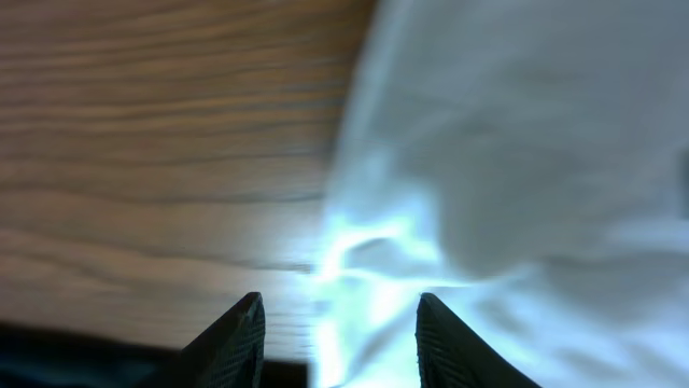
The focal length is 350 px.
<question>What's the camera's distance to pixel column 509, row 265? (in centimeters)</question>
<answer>12.6</answer>
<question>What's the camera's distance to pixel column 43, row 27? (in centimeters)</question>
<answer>13.8</answer>
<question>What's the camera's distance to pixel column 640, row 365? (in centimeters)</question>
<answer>12.3</answer>
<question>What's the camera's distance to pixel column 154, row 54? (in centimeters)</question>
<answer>13.1</answer>
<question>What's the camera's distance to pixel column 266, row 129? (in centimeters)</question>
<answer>13.1</answer>
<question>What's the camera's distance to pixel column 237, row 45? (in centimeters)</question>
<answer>12.4</answer>
